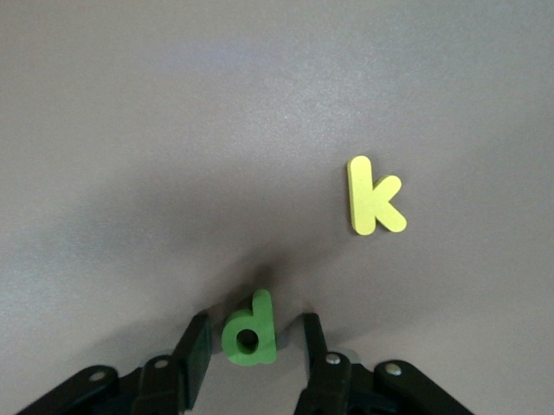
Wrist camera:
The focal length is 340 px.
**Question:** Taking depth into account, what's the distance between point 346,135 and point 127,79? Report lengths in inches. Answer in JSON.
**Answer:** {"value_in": 4}

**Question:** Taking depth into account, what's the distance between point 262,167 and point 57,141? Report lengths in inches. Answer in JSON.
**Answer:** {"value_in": 3}

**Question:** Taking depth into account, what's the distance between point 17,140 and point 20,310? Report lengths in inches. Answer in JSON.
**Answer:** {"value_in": 3}

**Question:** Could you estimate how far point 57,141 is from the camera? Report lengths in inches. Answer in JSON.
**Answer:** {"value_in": 6}

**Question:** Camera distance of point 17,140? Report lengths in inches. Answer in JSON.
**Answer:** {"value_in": 6}

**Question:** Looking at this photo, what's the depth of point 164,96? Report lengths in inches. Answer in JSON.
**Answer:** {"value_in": 6}

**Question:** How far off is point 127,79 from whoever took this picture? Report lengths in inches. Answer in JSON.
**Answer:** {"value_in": 5}

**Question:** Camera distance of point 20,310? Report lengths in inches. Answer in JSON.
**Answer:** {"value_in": 6}

